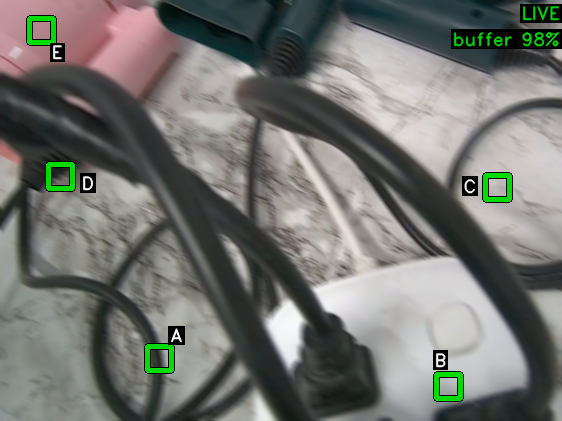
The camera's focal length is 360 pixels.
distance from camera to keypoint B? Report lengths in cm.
Looks like 8.8 cm.
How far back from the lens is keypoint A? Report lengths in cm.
Roughly 15.0 cm from the viewpoint.
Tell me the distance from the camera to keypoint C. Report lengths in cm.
Looks like 15.9 cm.
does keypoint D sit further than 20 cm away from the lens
yes
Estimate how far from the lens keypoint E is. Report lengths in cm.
Estimated at 25.8 cm.
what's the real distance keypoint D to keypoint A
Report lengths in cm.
approx 14.1 cm
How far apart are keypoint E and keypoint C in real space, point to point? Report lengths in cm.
27.9 cm or so.
